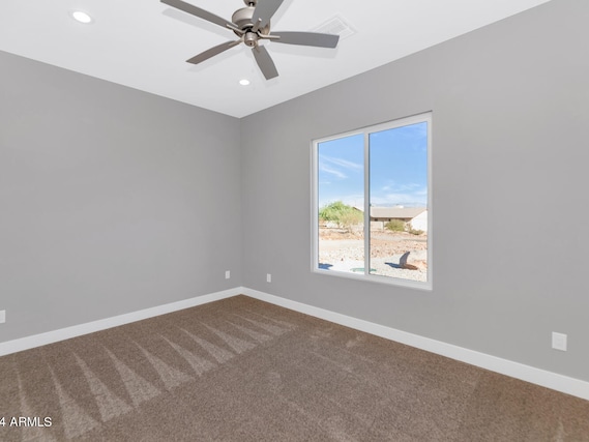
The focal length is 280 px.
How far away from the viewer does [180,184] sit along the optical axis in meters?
3.96

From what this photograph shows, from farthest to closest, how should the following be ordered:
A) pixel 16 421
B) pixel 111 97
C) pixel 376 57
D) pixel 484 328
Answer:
pixel 111 97 → pixel 376 57 → pixel 484 328 → pixel 16 421

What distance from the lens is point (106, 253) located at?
335 cm

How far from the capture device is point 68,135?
3.12 m

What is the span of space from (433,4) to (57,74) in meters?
3.61

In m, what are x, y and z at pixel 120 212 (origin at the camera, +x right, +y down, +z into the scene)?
(-2.06, -0.10, 3.46)

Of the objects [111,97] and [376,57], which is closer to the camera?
[376,57]

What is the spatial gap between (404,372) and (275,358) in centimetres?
111

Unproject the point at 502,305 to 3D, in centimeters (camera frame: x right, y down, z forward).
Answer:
(169, 69, 223)

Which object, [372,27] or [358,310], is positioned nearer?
[372,27]

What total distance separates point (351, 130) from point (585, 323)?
2.62 meters

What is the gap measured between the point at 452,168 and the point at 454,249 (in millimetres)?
733

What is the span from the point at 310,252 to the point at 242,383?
1.79m

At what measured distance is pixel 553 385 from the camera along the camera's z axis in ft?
6.54

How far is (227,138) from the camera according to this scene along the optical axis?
14.6 ft

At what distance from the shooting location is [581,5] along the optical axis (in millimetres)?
1885

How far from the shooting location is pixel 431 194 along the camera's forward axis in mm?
2624

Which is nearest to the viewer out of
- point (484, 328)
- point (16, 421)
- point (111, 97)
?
point (16, 421)

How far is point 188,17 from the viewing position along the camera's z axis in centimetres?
223

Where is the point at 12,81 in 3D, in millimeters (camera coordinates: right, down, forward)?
(-2672, -1331, 2819)

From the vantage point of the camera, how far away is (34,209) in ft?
9.59

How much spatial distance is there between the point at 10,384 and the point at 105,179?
2037mm

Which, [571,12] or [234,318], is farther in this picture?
[234,318]
